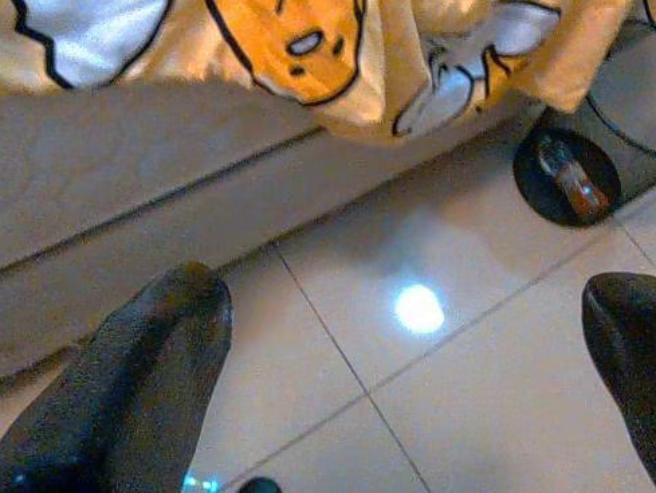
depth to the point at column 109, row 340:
7.3 centimeters
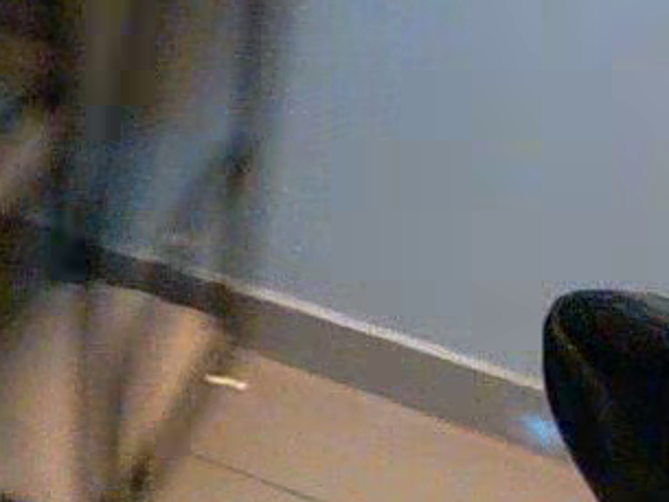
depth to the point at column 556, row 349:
10.5 centimeters
